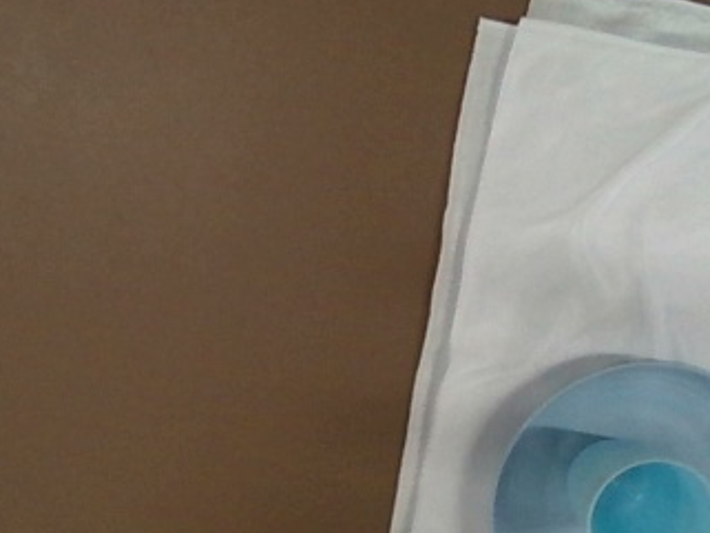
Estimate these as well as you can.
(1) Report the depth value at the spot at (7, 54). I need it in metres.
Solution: Somewhere near 0.529 m.
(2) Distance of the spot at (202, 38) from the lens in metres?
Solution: Close to 0.536 m.
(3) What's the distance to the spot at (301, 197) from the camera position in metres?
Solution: The camera is 0.548 m from the spot at (301, 197).
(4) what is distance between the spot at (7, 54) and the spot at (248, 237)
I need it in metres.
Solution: Straight line: 0.185 m.
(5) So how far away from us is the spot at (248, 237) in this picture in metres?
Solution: Approximately 0.548 m.
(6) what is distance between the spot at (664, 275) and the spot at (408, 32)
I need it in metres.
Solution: approx 0.228 m
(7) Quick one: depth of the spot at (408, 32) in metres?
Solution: 0.545 m from the camera.
